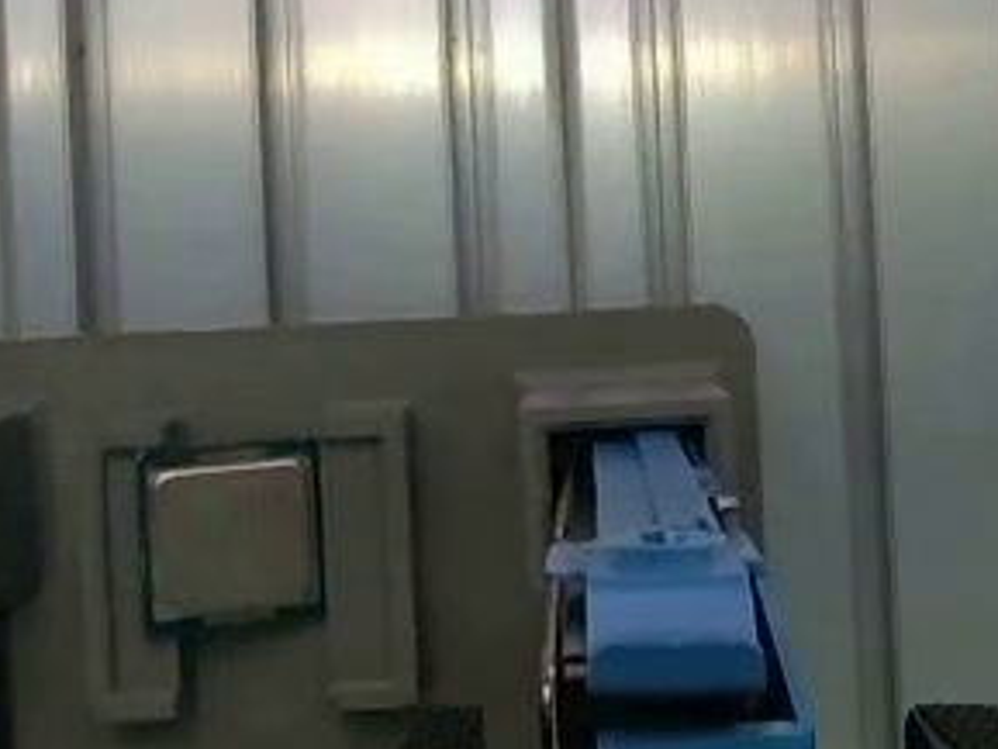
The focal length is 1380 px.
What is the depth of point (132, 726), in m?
0.278
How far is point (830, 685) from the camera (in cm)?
29.2
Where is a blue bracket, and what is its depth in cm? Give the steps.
Location: (706, 740)
Edges: (597, 735), (805, 707)
Apparent span = √((805 - 597)² + (735 - 707)²) = 210 px
True span ≈ 2.0 cm
Distance from the camera = focal length × true span / apparent span = 1380 × 2.0 / 210 = 13.1 cm
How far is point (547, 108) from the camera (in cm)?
29.1
